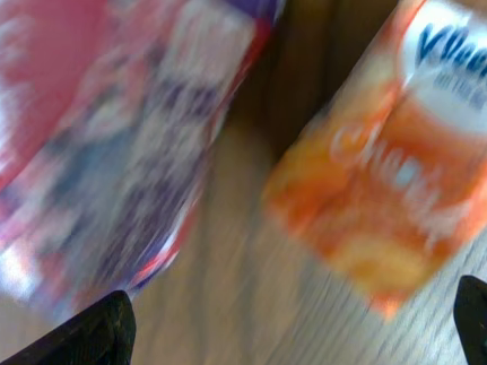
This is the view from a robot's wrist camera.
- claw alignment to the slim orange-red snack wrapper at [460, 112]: Right by 2 inches / up by 2 inches.
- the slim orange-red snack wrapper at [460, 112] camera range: 3 inches.
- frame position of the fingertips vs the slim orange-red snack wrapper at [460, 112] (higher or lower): Lower.
